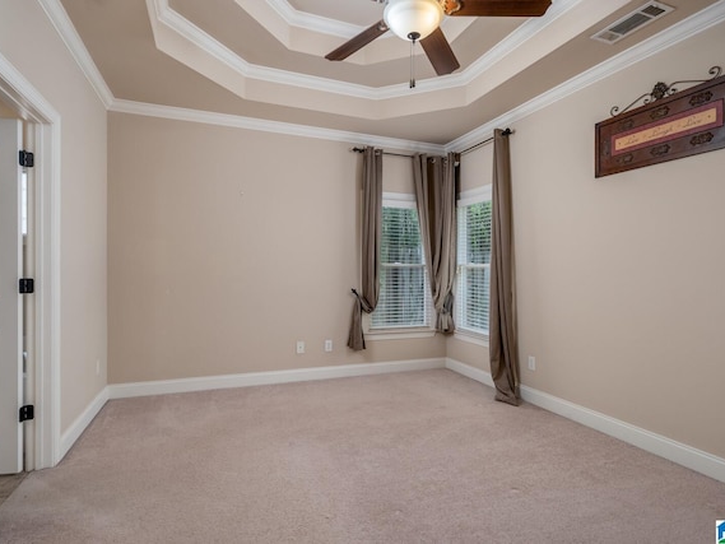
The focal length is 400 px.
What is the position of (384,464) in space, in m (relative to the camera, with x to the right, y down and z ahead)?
(0.14, 1.25, 2.60)

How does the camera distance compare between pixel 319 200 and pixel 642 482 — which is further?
pixel 319 200

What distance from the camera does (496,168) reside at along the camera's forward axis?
157 inches

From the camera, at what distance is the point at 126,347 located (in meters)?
3.90

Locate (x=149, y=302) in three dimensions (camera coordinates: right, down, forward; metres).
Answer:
(-2.08, 0.30, 3.97)

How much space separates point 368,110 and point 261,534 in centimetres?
377

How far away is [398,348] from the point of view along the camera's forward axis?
491cm

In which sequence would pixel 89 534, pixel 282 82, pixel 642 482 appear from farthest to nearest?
1. pixel 282 82
2. pixel 642 482
3. pixel 89 534

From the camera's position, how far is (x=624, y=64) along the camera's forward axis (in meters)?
2.88

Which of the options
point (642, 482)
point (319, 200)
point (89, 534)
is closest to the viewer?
point (89, 534)

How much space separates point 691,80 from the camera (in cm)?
251

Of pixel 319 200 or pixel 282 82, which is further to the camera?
pixel 319 200

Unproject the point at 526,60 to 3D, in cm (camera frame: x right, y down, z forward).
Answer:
(127, -163, 308)

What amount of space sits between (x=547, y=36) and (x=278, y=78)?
233cm

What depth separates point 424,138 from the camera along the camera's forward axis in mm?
4839

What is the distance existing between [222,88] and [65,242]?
1777mm

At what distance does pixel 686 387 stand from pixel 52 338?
13.3ft

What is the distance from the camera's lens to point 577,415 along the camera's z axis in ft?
10.8

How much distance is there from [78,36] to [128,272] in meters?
1.99

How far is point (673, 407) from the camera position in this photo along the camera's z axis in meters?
2.62

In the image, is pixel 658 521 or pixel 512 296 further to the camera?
pixel 512 296

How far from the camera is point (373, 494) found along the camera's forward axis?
224 cm

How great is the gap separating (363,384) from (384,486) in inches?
81.0
